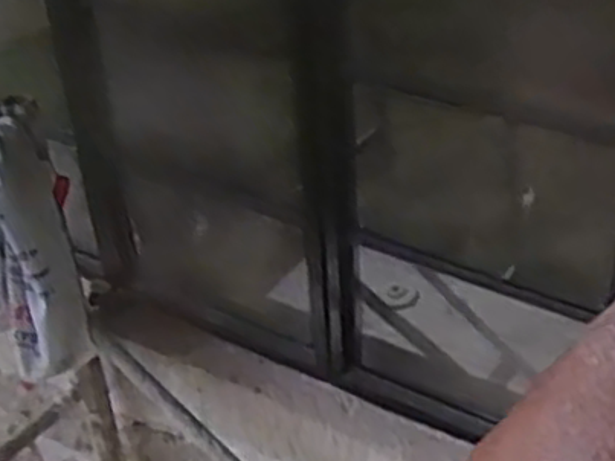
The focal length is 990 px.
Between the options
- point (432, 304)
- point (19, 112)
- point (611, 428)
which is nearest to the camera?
point (611, 428)

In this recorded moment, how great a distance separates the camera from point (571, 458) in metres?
0.329

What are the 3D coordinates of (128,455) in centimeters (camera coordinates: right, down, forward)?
(-26.4, 33.4, 149.9)

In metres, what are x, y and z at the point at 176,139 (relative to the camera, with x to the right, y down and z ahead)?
(-0.166, -0.115, 1.266)

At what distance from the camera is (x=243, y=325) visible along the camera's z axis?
1400mm

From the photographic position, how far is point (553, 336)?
6.106 feet

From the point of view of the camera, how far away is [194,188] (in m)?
1.382

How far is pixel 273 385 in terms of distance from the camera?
1324 millimetres

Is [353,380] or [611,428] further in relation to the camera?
[353,380]

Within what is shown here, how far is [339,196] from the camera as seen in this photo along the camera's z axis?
53.43 inches

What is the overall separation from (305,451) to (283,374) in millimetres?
103

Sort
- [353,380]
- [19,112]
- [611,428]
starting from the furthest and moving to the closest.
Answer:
[353,380]
[19,112]
[611,428]

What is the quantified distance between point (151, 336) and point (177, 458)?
25.0 centimetres

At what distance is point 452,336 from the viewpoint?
181.7 cm

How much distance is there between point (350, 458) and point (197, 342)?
268 mm

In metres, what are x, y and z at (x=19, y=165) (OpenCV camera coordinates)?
(-0.329, -0.074, 1.151)

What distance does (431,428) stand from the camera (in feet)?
4.152

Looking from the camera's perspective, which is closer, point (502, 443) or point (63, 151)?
point (502, 443)

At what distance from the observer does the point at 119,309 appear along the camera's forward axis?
1393 mm

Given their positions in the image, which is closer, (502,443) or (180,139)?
(502,443)

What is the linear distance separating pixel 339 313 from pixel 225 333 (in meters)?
0.162

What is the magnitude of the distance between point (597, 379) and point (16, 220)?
0.923 m

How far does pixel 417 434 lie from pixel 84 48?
25.96 inches
